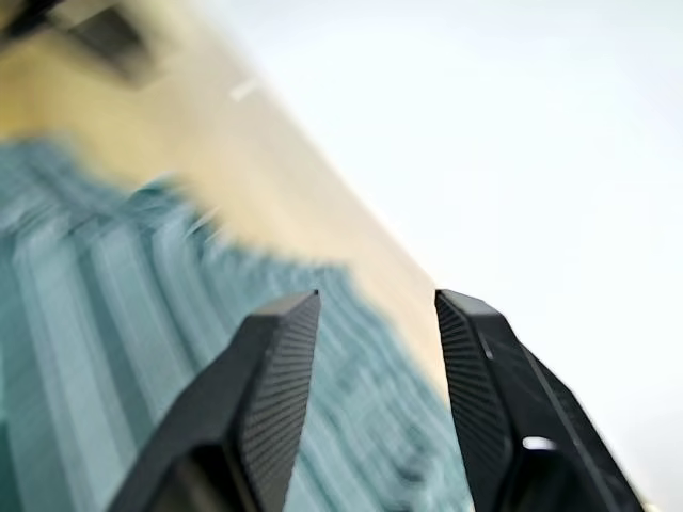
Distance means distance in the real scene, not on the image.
Distance (the spot at (x=315, y=313), the spot at (x=576, y=270)): 685mm
the spot at (x=618, y=106) camera distance: 560mm
deeper object, the spot at (x=252, y=371) vs the spot at (x=625, y=238): the spot at (x=625, y=238)
which nearer the spot at (x=566, y=206) or the spot at (x=315, y=313): the spot at (x=315, y=313)
the spot at (x=576, y=270) depth estimate: 617mm
